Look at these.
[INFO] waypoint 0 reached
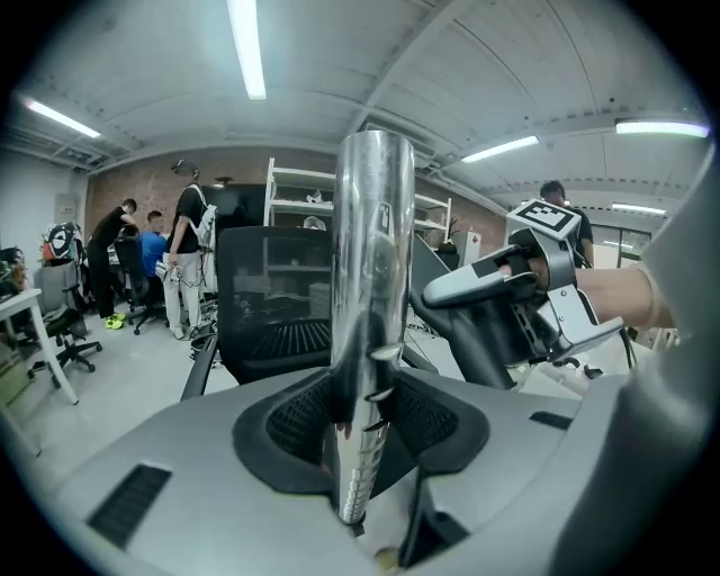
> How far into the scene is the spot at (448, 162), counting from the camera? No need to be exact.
2714 mm or so.
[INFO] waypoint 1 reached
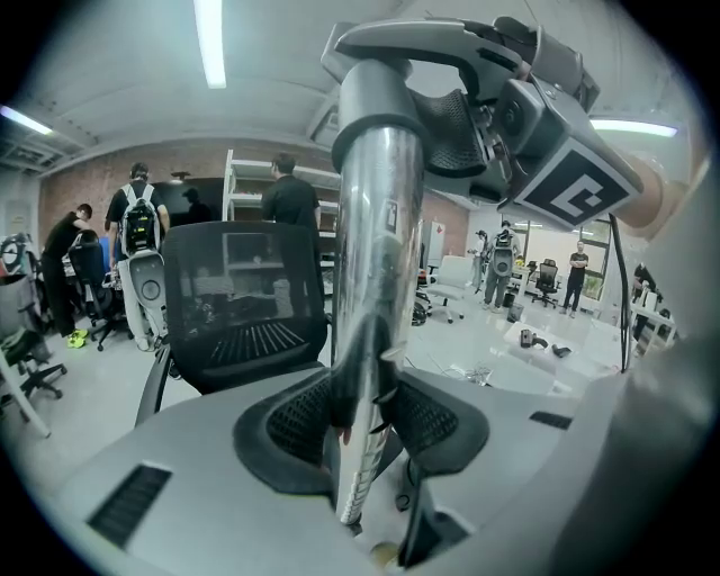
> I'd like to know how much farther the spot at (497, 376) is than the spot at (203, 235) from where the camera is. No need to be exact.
Roughly 752 mm farther from the camera.
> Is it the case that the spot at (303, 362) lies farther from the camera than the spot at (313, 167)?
Nope
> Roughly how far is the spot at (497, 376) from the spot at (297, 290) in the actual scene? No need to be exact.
It comes to 1741 mm.
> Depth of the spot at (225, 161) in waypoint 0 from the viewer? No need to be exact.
It's roughly 2033 mm from the lens.
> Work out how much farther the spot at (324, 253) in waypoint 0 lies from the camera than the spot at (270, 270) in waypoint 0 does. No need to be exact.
The gap is 98 mm.
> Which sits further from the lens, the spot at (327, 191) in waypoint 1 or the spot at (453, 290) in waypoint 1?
The spot at (327, 191) in waypoint 1 is the farther one.
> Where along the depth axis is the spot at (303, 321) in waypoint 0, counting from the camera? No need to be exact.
Depth: 578 mm.
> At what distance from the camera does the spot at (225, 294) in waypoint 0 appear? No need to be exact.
445 mm, roughly.
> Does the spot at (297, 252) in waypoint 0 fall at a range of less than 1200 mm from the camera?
Yep
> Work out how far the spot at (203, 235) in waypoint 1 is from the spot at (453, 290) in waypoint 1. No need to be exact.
Best guess: 2709 mm.
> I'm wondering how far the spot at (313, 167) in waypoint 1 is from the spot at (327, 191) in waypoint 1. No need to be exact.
approx 531 mm
